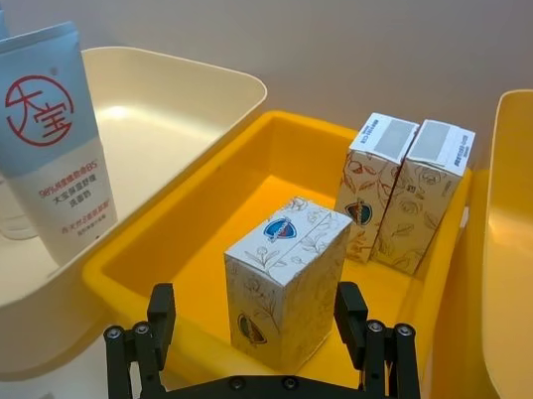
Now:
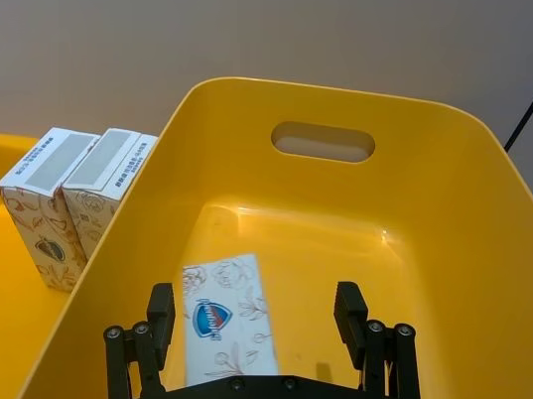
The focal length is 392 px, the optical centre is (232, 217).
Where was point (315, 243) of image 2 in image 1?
out of view
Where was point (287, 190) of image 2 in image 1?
out of view
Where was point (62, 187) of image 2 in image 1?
[405, 158]
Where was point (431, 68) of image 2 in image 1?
out of view
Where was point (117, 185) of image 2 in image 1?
[456, 164]
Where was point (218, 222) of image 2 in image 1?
hidden
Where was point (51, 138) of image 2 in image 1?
[376, 120]
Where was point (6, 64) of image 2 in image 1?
[311, 59]
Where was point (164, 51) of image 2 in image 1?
[473, 60]
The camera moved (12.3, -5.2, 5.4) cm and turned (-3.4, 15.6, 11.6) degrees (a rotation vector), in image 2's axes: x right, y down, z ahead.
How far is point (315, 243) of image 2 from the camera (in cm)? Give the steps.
Same point in image 1: out of view, so can't triangulate
Depth by eye ≈ 33.1 cm
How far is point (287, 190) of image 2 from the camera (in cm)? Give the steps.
Same point in image 1: out of view, so can't triangulate
Depth by eye ≈ 33.9 cm
